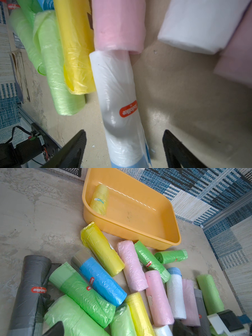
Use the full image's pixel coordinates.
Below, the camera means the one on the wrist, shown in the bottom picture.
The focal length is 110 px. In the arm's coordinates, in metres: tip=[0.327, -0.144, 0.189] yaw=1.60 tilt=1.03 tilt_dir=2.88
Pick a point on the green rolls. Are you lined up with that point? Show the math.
Green rolls: at (82, 325)
Where the gripper would land if lowered vertically: (89, 326)
Offset right in the picture ≈ -0.012 m
Offset up in the picture ≈ 0.000 m
Picture right, in the arm's axes = (cos(yaw), sin(yaw)) = (cos(1.60), sin(1.60)) = (-0.029, 1.000)
Picture up, in the arm's axes = (-sin(yaw), cos(yaw)) = (-1.000, -0.029)
Move = offset right * picture right + offset up * picture up = -0.012 * (-0.029, 1.000) + 0.000 * (-1.000, -0.029) = (0.000, -0.012) m
Target = tip + move = (0.327, -0.144) + (0.000, -0.012) = (0.327, -0.156) m
Length of the move = sqrt(0.000^2 + (-0.012)^2) = 0.012 m
Lined up (within 0.02 m)? 0.012 < 0.02, so yes
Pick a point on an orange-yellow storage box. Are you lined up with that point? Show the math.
Orange-yellow storage box: at (136, 211)
Where the gripper would land if lowered vertically: (89, 326)
Offset right in the picture ≈ 0.151 m
Offset up in the picture ≈ 0.387 m
Picture right, in the arm's axes = (cos(yaw), sin(yaw)) = (cos(1.60), sin(1.60)) = (-0.029, 1.000)
Picture up, in the arm's axes = (-sin(yaw), cos(yaw)) = (-1.000, -0.029)
Move = offset right * picture right + offset up * picture up = 0.151 * (-0.029, 1.000) + 0.387 * (-1.000, -0.029) = (-0.391, 0.140) m
Target = tip + move = (0.327, -0.144) + (-0.391, 0.140) = (-0.064, -0.004) m
Length of the move = sqrt((-0.391)^2 + 0.140^2) = 0.415 m
Lined up (within 0.02 m)? 0.415 >= 0.02, so no
